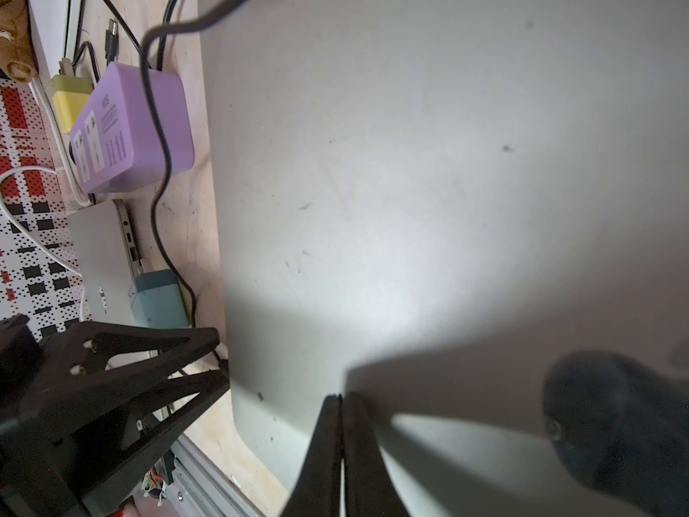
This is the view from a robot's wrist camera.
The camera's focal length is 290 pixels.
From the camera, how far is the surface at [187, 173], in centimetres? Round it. Depth: 18 cm.
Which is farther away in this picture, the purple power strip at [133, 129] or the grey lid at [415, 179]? That's the purple power strip.
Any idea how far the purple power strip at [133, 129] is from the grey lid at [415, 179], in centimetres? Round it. The distance is about 15 cm.
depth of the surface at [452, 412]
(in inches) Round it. I'd estimate 3 in.
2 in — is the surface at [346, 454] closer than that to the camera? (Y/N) N
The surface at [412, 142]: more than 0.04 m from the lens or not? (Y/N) Y
